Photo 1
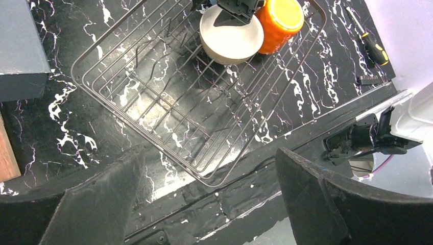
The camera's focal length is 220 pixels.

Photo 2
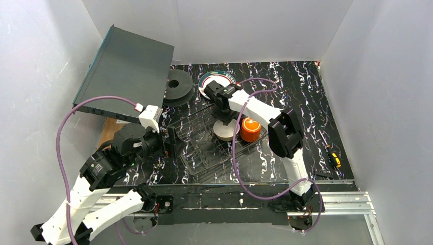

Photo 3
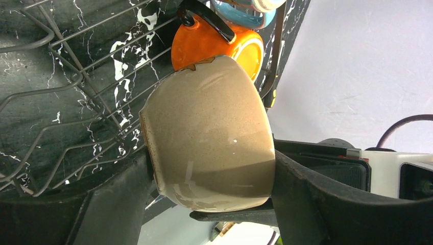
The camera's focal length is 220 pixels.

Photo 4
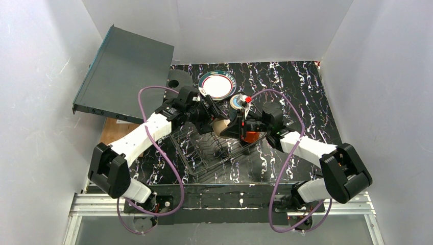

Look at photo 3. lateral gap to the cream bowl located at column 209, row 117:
right 1mm
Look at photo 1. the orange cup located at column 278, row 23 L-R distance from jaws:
right 119mm
